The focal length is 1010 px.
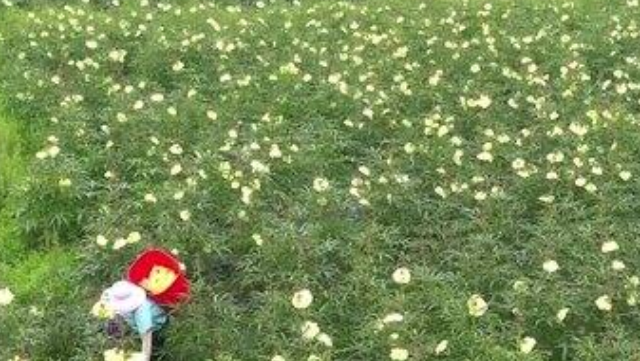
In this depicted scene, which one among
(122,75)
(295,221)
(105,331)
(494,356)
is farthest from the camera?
(122,75)

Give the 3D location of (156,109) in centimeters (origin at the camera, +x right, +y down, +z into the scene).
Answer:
(-148, -64, 950)

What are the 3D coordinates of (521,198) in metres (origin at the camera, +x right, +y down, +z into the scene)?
(1.53, 0.14, 7.61)

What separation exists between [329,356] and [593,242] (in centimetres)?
225

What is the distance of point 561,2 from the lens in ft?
42.9

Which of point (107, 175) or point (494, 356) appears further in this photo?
point (107, 175)

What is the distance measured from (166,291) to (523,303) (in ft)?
7.10

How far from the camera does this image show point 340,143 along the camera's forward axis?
881cm

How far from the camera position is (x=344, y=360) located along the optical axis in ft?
18.7

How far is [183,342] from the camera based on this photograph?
607cm

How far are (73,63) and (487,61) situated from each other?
14.3 feet

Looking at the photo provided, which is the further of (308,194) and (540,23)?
(540,23)

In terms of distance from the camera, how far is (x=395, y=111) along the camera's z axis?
9.35m

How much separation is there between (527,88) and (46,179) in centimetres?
456

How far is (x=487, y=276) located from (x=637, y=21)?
6671 millimetres

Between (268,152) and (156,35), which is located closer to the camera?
(268,152)

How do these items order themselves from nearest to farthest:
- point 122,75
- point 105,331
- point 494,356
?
1. point 494,356
2. point 105,331
3. point 122,75

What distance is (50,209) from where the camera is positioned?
8.24 meters

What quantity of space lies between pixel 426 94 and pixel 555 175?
2358 millimetres

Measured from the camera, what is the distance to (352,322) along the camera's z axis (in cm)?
617

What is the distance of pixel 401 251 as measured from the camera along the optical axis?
23.4ft

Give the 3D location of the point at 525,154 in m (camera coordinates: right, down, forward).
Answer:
(1.68, -0.21, 8.20)

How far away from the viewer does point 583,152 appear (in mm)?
7870
